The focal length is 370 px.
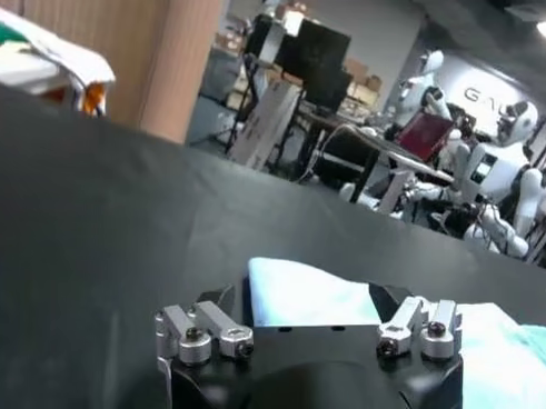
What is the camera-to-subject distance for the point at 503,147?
6.148 ft

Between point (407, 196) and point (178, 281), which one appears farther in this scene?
point (407, 196)

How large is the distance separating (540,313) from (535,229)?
12.377 ft

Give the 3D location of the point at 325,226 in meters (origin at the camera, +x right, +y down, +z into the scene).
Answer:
(0.069, 0.028, 0.476)

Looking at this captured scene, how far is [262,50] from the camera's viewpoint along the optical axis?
9.641 ft

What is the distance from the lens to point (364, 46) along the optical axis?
681.3cm

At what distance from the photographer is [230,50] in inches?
233.02

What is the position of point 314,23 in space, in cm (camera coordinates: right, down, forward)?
(24.2, -105.3, 211.7)

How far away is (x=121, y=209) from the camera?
0.33m

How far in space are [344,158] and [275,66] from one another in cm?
154.1

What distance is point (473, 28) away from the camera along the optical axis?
6284mm

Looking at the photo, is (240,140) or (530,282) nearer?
(530,282)

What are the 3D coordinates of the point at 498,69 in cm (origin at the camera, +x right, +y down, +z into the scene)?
(404.6, -241.8, 631.5)

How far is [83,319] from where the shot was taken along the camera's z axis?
20.9 centimetres

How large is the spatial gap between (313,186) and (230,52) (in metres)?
3.21

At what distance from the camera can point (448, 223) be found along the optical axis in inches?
80.84

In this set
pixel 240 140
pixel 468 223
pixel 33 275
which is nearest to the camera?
pixel 33 275

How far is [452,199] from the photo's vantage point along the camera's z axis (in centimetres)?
210.1

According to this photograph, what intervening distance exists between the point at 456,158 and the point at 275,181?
194.3 cm

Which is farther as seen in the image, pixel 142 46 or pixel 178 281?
pixel 142 46

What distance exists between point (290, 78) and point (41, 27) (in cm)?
127.6

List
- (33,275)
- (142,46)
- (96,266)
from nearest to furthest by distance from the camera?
1. (33,275)
2. (96,266)
3. (142,46)

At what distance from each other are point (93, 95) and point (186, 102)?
1.450 ft
